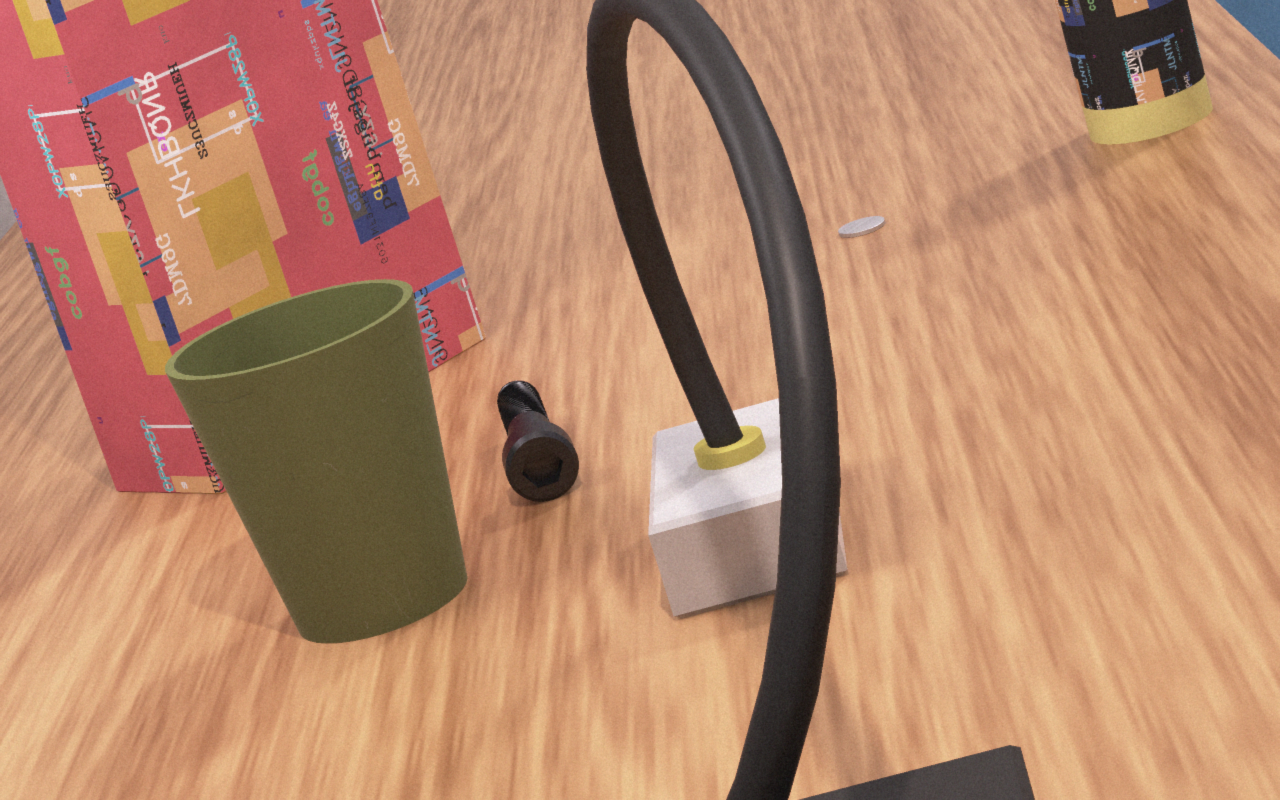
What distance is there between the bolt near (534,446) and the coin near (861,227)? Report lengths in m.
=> About 0.261 m.
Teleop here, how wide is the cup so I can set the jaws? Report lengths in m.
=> I'd put it at 0.067 m.
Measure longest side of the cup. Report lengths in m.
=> Best guess, 0.116 m.
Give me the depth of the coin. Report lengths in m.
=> Roughly 1.193 m.
